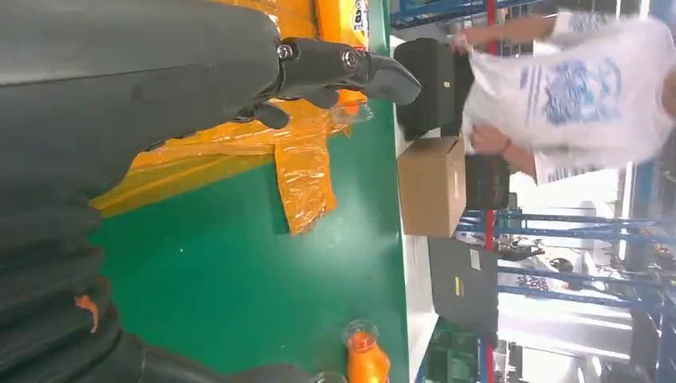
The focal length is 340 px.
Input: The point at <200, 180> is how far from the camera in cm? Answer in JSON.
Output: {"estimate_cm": 32.4}
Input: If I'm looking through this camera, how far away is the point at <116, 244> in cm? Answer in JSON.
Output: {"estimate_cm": 25.9}
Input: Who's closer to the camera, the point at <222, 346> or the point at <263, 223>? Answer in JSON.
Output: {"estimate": "point at <222, 346>"}
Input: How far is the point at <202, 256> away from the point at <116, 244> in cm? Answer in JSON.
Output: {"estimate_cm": 8.2}
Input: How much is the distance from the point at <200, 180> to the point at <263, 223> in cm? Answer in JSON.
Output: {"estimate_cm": 10.2}
